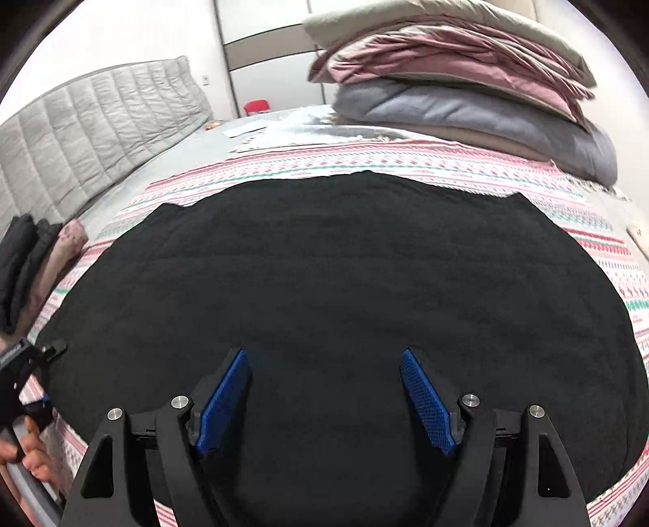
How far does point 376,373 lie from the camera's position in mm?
126

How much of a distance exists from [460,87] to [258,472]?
0.741m

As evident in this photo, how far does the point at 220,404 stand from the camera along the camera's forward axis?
77 mm

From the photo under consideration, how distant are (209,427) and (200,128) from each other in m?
1.434

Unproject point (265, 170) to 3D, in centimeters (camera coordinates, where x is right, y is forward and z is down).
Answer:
(-12.2, 46.4, -22.5)

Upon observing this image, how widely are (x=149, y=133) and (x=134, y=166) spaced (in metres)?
0.175

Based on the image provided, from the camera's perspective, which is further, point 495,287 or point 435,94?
point 435,94

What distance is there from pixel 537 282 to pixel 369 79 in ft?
1.961

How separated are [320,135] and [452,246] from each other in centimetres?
52.5

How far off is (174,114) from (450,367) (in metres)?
1.362

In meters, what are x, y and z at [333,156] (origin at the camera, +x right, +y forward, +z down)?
(0.015, 0.463, -0.252)

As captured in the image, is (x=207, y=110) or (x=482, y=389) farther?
(x=207, y=110)

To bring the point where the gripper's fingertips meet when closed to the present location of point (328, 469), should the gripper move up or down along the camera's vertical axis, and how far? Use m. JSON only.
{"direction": "down", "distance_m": 0.048}

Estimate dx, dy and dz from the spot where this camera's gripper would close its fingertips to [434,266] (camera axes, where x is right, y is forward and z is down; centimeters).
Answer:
(8.3, 5.4, -4.8)

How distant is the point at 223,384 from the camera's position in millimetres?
84

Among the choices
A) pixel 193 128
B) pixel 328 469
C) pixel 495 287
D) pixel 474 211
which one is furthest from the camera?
pixel 193 128

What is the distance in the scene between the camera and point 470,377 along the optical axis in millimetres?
117

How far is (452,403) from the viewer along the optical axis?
67 millimetres

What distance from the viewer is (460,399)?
0.068 m

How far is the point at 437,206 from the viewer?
0.241 m

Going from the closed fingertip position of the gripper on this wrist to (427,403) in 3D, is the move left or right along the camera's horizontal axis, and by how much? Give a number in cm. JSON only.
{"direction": "right", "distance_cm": 3.6}

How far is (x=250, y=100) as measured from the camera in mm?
1506

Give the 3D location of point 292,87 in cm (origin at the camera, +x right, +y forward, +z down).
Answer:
(-24.5, 143.7, -142.3)

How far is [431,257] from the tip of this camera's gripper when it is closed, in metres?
0.119

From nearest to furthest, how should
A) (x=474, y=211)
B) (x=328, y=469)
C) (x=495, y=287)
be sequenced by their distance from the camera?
1. (x=328, y=469)
2. (x=495, y=287)
3. (x=474, y=211)

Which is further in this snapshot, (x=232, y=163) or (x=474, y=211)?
(x=232, y=163)

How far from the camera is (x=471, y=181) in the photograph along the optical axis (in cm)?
34.9
